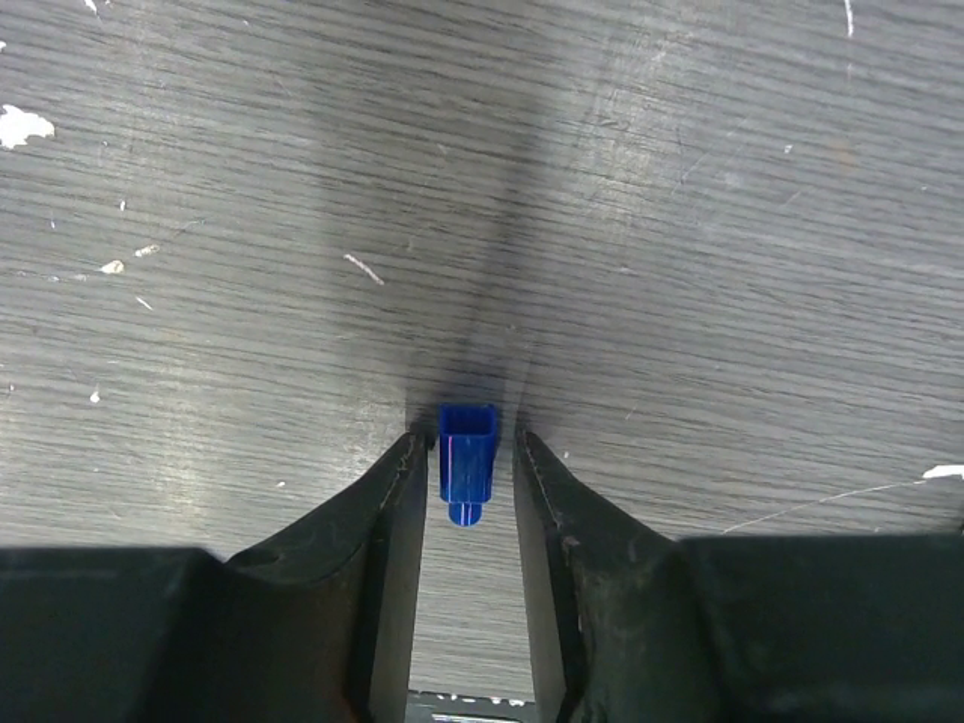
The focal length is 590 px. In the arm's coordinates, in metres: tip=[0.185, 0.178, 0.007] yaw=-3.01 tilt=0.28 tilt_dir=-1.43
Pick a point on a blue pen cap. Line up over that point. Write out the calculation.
Blue pen cap: pixel (470, 425)
Going straight down, the gripper lands at: (465, 439)
Gap right in the picture ≈ 0.001 m
Gap up in the picture ≈ 0.008 m
Picture right, in the arm's axes = (cos(yaw), sin(yaw)) = (cos(-3.01), sin(-3.01)) = (-0.991, -0.131)
Picture up, in the arm's axes = (-sin(yaw), cos(yaw)) = (0.131, -0.991)
Move = gap right · picture right + gap up · picture up = 0.001 · (-0.991, -0.131) + 0.008 · (0.131, -0.991) = (0.000, -0.008) m
Goal = tip + move = (0.185, 0.178) + (0.000, -0.008) = (0.185, 0.170) m
Distance to move = √(0.000² + (-0.008)²) = 0.008 m
Lined up before the move (within 0.02 m)? 0.008 < 0.02, so yes
